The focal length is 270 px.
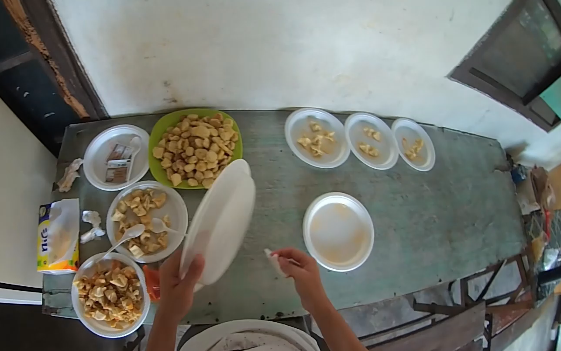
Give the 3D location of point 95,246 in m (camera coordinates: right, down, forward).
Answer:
(-0.451, 0.170, 0.532)

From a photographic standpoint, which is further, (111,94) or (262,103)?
(262,103)

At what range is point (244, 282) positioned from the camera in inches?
23.34

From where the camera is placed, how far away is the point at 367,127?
873 millimetres

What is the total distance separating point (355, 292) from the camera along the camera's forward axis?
0.65 meters

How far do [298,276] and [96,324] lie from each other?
0.49 metres

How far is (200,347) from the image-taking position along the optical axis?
1.261ft

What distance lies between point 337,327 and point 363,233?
1.185 feet

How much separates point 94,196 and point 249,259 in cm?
44.5

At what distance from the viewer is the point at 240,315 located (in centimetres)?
56.1

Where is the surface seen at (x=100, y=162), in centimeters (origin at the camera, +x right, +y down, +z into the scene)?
(-49.0, -4.7, 62.2)

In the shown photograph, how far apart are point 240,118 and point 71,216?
1.795ft

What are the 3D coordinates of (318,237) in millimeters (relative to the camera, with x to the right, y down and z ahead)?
(101, 155, 670)

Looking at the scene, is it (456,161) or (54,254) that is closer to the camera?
(54,254)

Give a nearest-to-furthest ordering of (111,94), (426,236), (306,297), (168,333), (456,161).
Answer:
1. (168,333)
2. (306,297)
3. (111,94)
4. (426,236)
5. (456,161)

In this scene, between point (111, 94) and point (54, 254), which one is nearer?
point (54, 254)

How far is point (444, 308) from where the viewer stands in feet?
4.31

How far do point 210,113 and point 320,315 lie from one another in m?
0.59

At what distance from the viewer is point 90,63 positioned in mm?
489

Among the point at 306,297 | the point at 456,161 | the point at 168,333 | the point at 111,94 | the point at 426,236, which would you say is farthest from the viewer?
the point at 456,161

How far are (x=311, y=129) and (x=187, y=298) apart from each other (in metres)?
0.63

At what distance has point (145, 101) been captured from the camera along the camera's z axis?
26.36 inches

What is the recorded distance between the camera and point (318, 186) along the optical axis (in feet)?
2.46
